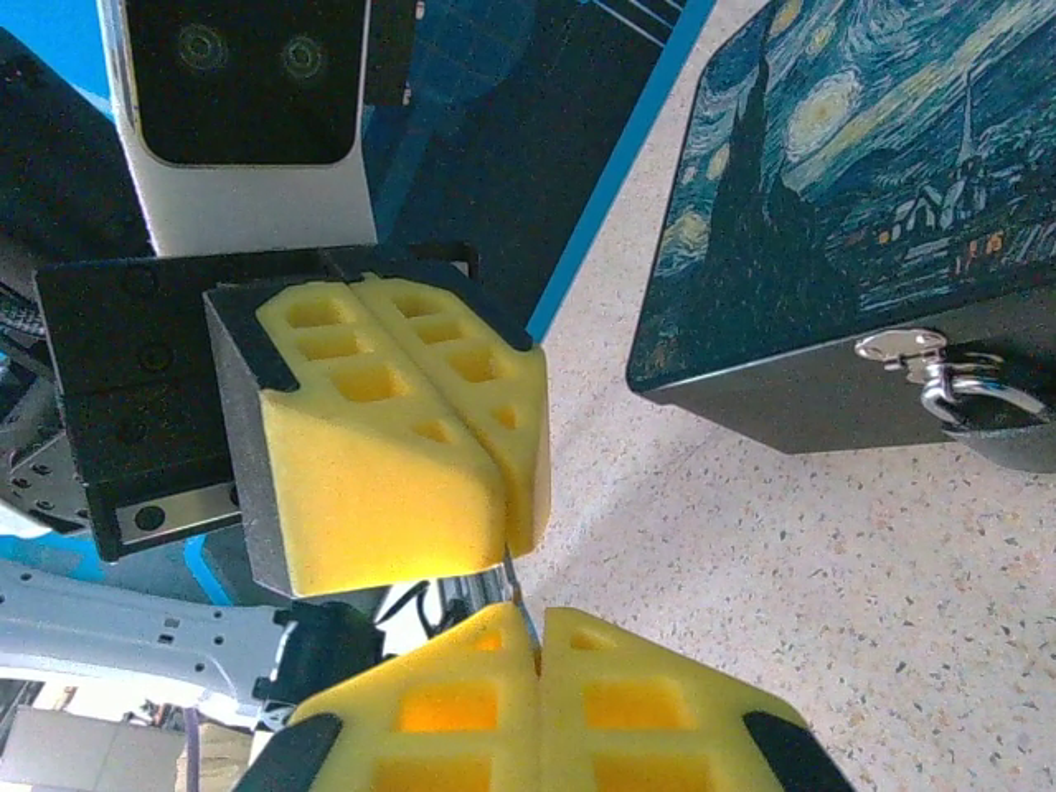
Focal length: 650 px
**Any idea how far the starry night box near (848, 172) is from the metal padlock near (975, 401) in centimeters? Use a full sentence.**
The distance separating the starry night box near (848, 172) and the metal padlock near (975, 401) is roughly 7.6 centimetres.

